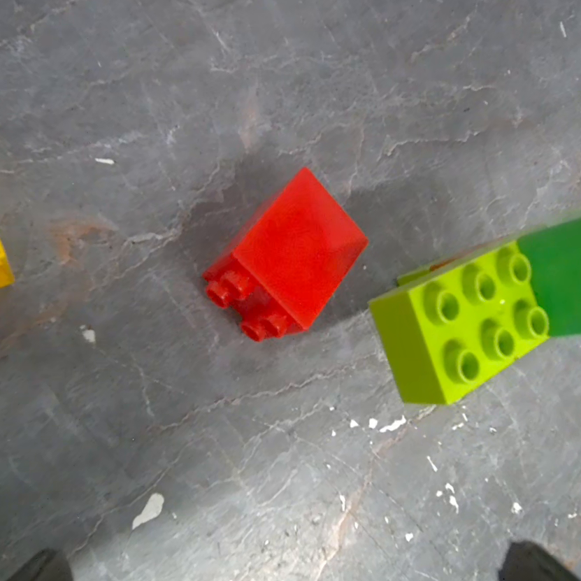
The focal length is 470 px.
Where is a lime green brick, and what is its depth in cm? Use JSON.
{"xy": [461, 321], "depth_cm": 13.3}
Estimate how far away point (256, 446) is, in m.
0.164
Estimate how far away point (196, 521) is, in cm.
15.2
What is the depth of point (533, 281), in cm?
14.8
